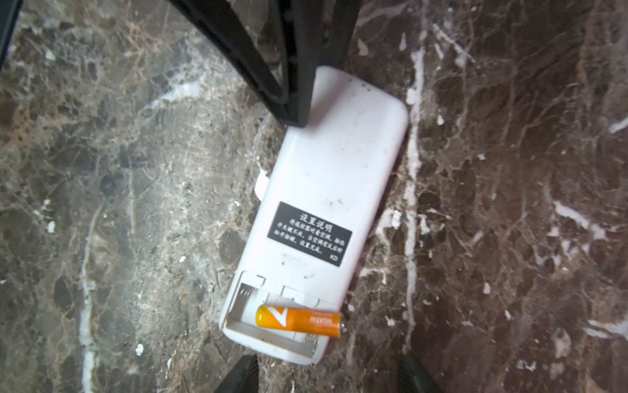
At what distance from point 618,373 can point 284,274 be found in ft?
0.708

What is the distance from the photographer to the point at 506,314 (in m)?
0.146

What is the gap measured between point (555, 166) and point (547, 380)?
120mm

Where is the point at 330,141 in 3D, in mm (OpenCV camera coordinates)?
(8, -24, 129)

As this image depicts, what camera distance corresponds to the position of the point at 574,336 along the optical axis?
0.148 metres

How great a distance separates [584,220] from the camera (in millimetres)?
152

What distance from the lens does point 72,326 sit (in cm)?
13.5

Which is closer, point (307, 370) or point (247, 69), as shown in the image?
point (247, 69)

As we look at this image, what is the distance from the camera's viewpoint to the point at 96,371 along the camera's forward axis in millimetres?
134

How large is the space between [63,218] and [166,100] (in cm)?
7.5

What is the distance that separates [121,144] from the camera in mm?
141

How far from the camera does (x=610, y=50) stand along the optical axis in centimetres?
15.8

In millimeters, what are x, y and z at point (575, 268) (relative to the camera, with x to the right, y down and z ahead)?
(158, 41, 150)

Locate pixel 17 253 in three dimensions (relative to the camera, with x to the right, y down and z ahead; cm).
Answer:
(-14.7, 2.7, 13.6)

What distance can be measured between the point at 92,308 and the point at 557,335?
0.262 metres

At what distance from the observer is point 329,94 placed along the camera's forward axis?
129mm

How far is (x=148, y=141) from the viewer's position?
14.2cm

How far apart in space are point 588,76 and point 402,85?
11.4cm

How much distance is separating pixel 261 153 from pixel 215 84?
0.133 ft

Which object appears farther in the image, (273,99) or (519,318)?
(519,318)

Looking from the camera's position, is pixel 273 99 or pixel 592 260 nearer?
pixel 273 99
